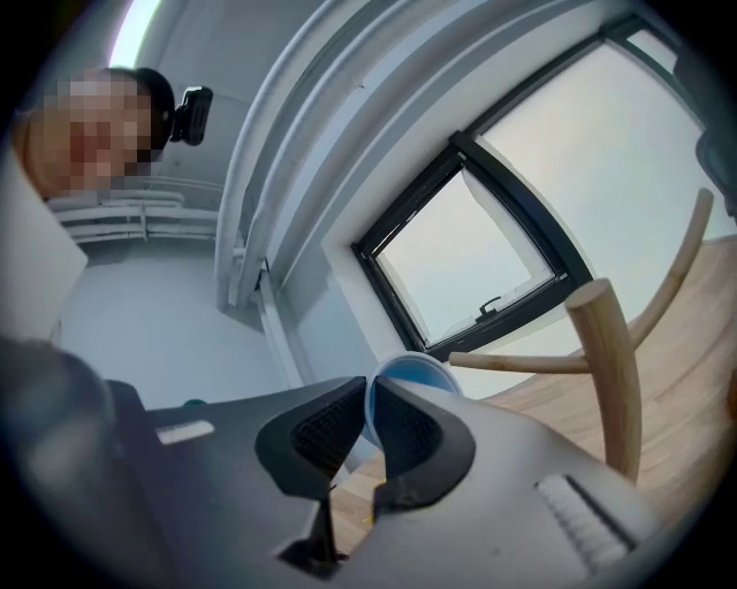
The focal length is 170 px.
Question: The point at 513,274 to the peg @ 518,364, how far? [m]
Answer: Approx. 0.877m.

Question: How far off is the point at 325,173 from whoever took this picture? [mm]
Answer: Approx. 857mm.

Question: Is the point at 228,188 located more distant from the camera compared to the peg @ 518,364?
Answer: Yes.

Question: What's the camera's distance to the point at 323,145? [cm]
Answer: Approx. 73.3cm.

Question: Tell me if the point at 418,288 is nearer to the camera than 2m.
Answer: Yes.

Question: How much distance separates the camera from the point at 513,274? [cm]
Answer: Approx. 70.3cm.

